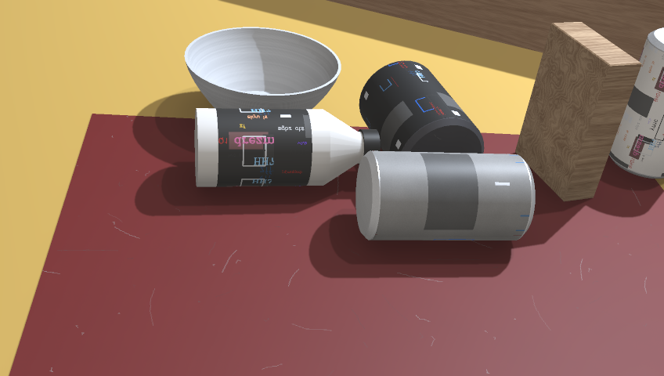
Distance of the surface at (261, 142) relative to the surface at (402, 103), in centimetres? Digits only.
12.5
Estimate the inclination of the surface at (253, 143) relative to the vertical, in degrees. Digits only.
37
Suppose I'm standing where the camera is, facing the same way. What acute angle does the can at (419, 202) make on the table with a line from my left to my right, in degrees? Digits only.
8
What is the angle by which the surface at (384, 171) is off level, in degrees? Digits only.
24
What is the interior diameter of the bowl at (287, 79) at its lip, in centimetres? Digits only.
13.3
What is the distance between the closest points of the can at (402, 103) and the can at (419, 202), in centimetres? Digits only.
0.6
